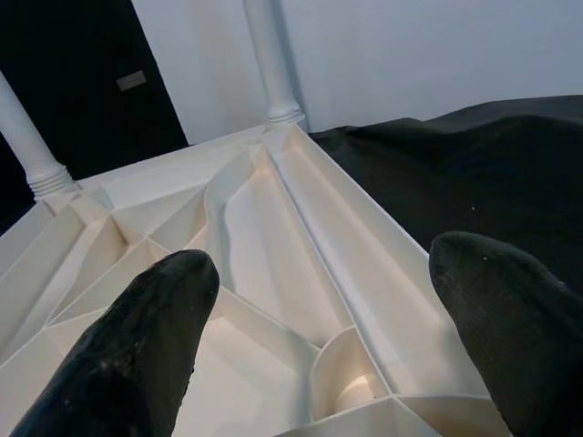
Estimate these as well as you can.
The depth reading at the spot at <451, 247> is 9.3 cm.
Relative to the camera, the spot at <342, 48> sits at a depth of 46.1 cm.
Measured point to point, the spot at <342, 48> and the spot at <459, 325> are 44.2 cm apart.
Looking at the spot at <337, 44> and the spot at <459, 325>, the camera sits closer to the spot at <459, 325>.
